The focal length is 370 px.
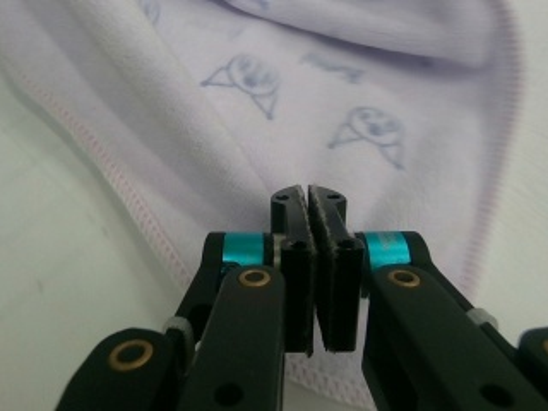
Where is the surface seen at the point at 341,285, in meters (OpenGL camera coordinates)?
(0.013, -0.016, -0.074)

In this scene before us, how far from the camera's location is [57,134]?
0.134 meters

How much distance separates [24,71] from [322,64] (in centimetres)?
10.9

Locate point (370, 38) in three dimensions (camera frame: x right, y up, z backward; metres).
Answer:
(0.037, 0.064, -0.142)

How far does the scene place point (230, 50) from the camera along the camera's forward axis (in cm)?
14.1

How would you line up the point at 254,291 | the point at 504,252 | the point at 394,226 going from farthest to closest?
the point at 504,252 → the point at 394,226 → the point at 254,291

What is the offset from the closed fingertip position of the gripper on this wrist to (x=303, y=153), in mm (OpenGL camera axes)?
(3, 23, -3)

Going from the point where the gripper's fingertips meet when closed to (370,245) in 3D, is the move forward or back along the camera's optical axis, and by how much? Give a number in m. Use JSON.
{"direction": "back", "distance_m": 0.035}

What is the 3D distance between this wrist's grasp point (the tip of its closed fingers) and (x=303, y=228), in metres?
0.033

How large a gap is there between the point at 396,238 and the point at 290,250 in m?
0.023

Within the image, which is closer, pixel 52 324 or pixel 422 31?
pixel 52 324

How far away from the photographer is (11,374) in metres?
0.099

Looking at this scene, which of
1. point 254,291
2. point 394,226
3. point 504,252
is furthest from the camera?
point 504,252

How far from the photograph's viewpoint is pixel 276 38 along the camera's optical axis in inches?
5.89

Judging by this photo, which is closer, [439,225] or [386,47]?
[439,225]

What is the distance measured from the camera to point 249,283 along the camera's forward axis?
0.214 ft

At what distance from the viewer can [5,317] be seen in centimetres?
10.5

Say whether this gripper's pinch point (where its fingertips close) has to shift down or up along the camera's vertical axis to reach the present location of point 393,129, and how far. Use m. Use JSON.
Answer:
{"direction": "up", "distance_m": 0.032}

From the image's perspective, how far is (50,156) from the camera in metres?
0.131

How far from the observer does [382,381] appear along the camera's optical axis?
67 millimetres

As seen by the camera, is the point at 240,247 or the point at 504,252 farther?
the point at 504,252

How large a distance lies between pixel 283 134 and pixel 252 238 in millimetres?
50

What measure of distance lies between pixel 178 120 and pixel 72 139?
0.154 feet

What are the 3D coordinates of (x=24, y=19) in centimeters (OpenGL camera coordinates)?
(-9.7, 7.3, -14.2)

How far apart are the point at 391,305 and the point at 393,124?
81mm

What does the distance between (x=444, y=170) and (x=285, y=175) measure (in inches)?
1.91

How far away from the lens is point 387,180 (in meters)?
0.109
